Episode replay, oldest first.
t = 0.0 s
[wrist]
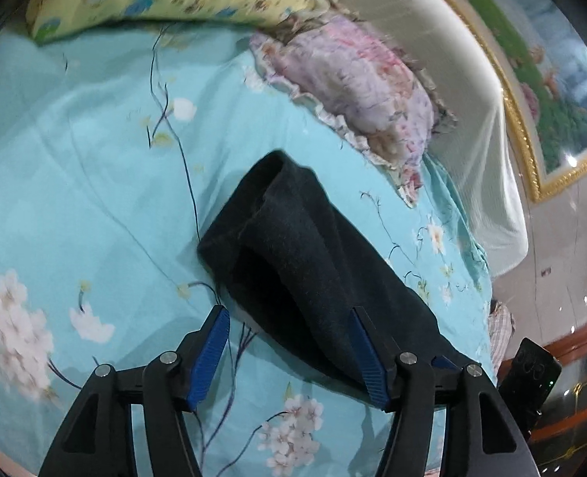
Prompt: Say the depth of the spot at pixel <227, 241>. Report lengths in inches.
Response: 5.7 inches

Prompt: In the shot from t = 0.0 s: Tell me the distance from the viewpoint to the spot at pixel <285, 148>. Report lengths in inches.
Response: 10.3 inches

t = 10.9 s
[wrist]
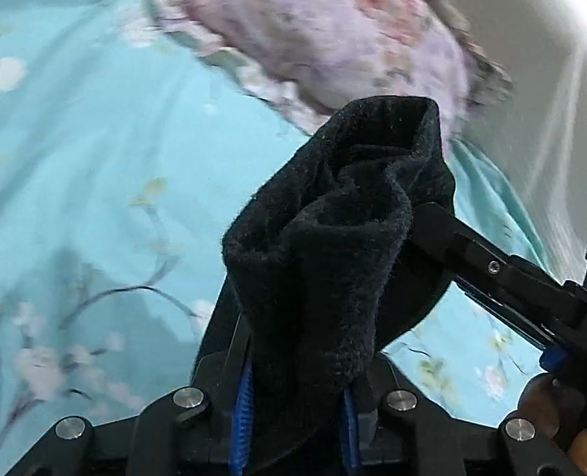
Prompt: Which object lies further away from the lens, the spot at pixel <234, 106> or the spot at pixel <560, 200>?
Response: The spot at pixel <560, 200>

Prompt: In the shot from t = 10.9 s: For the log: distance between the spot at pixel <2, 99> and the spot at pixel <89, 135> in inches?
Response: 2.6 inches

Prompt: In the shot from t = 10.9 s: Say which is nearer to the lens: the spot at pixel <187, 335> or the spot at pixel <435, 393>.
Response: The spot at pixel <187, 335>

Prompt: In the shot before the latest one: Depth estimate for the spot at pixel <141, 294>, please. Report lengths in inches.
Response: 4.6 inches

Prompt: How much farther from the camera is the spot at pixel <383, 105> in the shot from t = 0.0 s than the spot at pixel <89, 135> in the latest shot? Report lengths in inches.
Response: 5.8 inches

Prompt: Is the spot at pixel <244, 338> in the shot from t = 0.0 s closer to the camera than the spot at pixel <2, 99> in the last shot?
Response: Yep

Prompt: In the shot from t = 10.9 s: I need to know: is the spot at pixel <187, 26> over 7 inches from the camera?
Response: Yep

